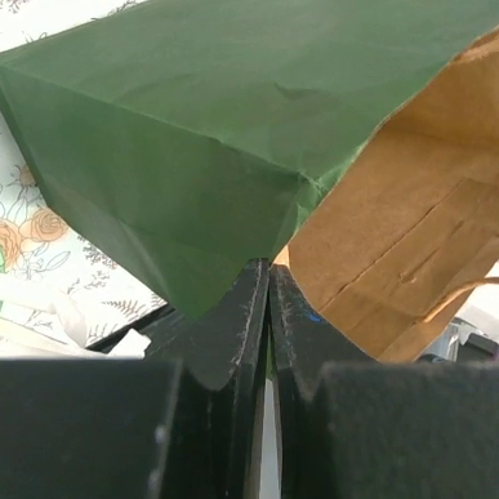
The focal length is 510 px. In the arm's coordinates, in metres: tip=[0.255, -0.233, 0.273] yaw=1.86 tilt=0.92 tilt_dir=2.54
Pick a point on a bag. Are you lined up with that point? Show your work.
Bag: pixel (246, 112)
Going straight down, the gripper lands at: (202, 242)
Error right in the image ≈ 0.011 m
Error up in the image ≈ 0.043 m
Image right, in the arm's axes = (cos(yaw), sin(yaw)) = (cos(1.86), sin(1.86)) = (-0.285, 0.958)
Image up, in the arm's axes = (-sin(yaw), cos(yaw)) = (-0.958, -0.285)
Move = error right * image right + error up * image up = 0.011 * (-0.285, 0.958) + 0.043 * (-0.958, -0.285) = (-0.044, -0.002) m
Target = tip + move = (0.255, -0.233) + (-0.044, -0.002) = (0.211, -0.235) m
Distance to move = sqrt((-0.044)^2 + (-0.002)^2) = 0.044 m
Lined up (within 0.02 m)? 0.044 >= 0.02, so no
